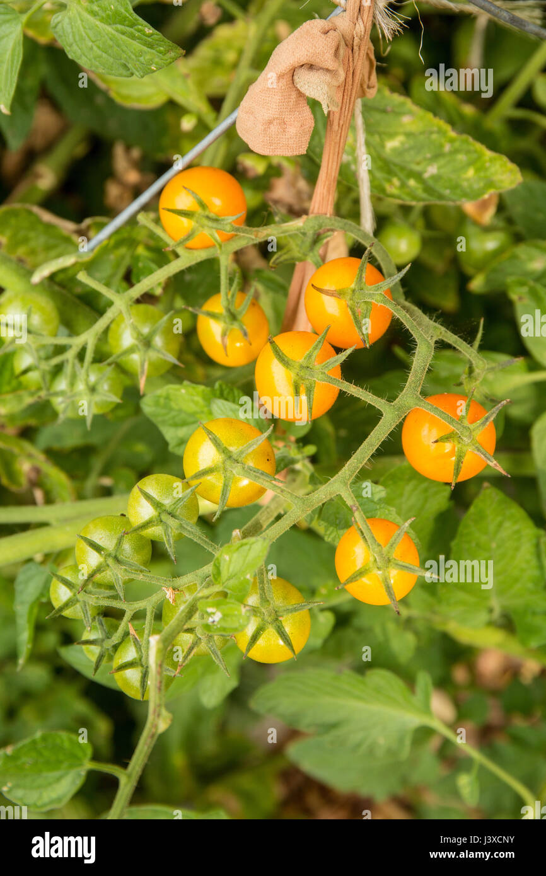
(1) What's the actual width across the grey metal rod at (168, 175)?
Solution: 3 mm.
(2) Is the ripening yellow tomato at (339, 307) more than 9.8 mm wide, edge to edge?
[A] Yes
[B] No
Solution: A
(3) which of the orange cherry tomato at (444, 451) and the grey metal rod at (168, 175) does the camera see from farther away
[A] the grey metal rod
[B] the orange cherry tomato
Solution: A
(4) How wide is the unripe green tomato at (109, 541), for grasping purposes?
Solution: 21 mm.
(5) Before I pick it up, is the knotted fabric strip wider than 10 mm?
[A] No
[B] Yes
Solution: B
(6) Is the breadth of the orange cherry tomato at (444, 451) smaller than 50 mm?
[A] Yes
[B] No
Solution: A
